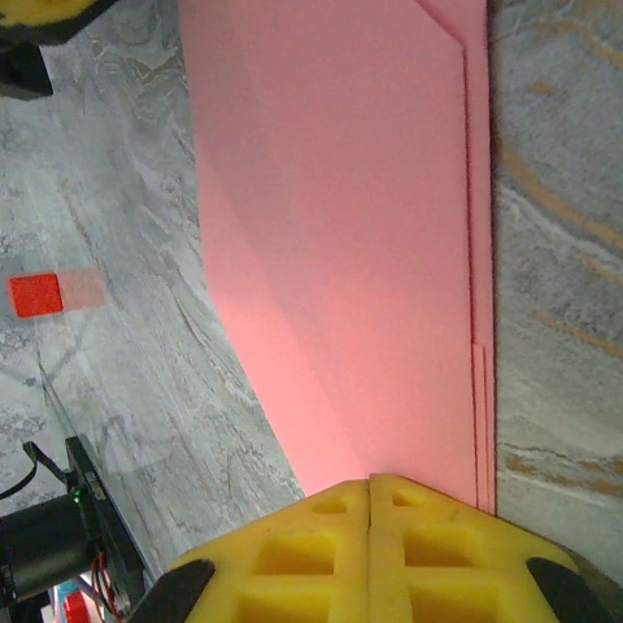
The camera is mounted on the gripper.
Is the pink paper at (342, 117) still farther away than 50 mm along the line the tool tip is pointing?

No.

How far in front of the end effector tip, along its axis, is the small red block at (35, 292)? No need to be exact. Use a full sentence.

The approach-axis offset between the TCP and the small red block at (35, 292) is 27 cm.

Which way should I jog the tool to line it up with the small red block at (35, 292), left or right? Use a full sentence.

To grasp the small red block at (35, 292), the jaws have to slide left.

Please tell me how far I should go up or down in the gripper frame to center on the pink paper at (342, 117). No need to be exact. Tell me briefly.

The gripper should go 7 cm up.

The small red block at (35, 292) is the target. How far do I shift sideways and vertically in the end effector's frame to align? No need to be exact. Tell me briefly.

You'd move 24 cm to the left and 7 cm down.

